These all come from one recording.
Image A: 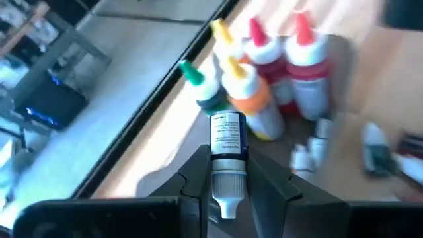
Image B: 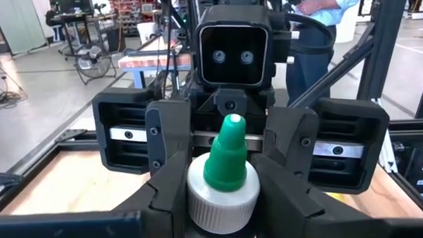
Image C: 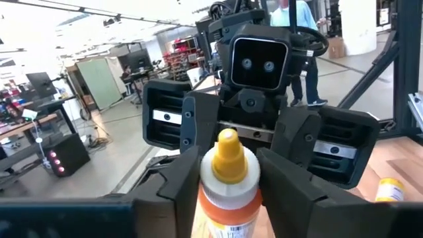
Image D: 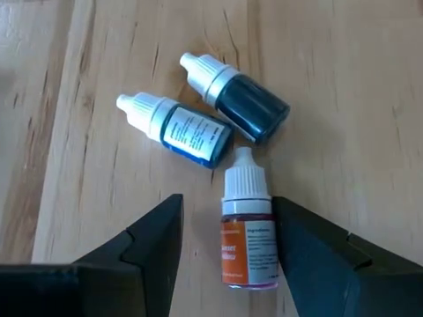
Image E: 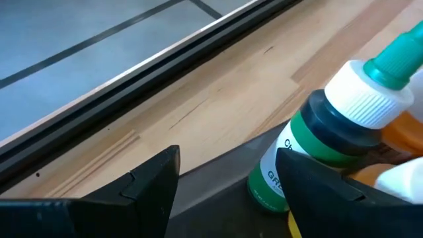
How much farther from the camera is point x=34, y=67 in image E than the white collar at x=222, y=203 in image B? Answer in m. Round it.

1.4 metres

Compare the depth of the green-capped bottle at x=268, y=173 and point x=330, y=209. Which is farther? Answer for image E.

the green-capped bottle at x=268, y=173

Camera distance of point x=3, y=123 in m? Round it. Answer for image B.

2.8 metres

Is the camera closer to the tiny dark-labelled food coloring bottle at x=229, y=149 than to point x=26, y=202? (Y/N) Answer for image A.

Y

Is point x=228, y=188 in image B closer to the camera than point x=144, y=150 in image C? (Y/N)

Y

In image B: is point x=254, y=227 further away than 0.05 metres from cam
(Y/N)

Y

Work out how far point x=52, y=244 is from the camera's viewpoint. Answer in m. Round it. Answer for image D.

0.1 metres

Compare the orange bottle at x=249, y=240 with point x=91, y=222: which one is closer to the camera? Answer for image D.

the orange bottle at x=249, y=240

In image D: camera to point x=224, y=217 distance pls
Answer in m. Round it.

0.1 metres

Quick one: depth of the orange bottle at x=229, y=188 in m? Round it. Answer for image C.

0.1 metres

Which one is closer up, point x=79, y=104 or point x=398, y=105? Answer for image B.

point x=398, y=105

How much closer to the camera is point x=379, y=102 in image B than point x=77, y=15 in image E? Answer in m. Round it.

1.1 metres

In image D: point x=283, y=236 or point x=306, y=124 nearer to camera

point x=283, y=236

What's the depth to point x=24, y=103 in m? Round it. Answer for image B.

3.3 metres

